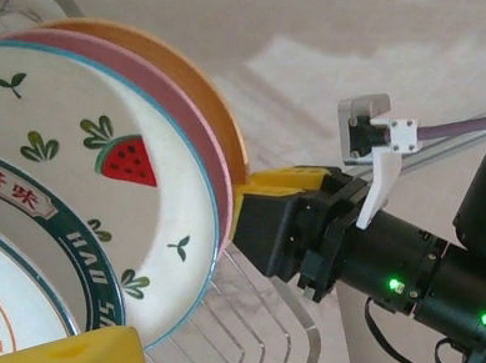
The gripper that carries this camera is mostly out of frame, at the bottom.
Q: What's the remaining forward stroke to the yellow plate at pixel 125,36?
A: 23.3 centimeters.
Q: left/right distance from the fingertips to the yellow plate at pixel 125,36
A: Left: 11.8 centimeters.
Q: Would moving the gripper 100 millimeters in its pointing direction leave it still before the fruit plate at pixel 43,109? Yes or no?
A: Yes.
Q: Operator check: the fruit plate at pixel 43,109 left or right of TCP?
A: Left.
